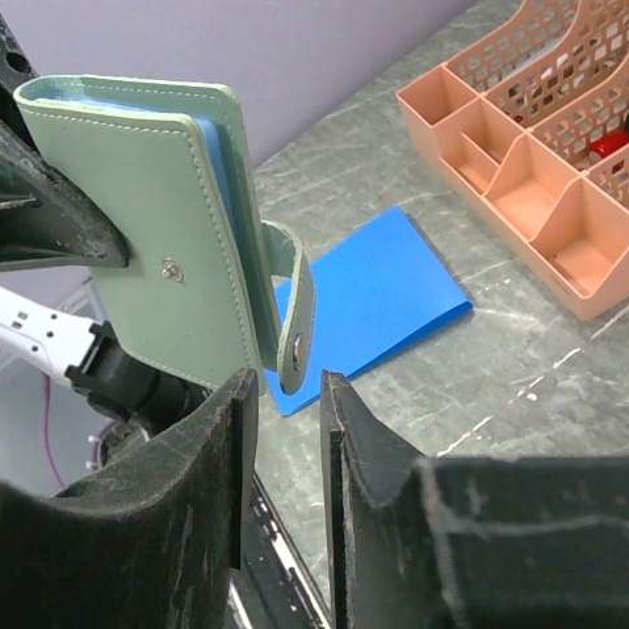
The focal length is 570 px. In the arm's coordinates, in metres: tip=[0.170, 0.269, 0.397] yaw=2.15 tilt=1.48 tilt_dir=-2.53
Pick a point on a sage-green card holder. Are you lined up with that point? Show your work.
Sage-green card holder: pixel (143, 137)
Going straight down, the gripper lands at: (483, 597)
Gap right in the image ~ -0.024 m
Gap up in the image ~ 0.058 m
Image right, in the arm's axes = (cos(yaw), sin(yaw)) = (cos(2.15), sin(2.15)) = (-0.547, 0.837)
Image up, in the arm's axes = (-sin(yaw), cos(yaw)) = (-0.837, -0.547)
Move = gap right * image right + gap up * image up = -0.024 * (-0.547, 0.837) + 0.058 * (-0.837, -0.547) = (-0.035, -0.052) m
New position = tip + move = (0.170, 0.269) + (-0.035, -0.052) = (0.135, 0.217) m
Length of the move = sqrt((-0.035)**2 + (-0.052)**2) = 0.063 m
Lined up (within 0.02 m)? 0.063 >= 0.02, so no
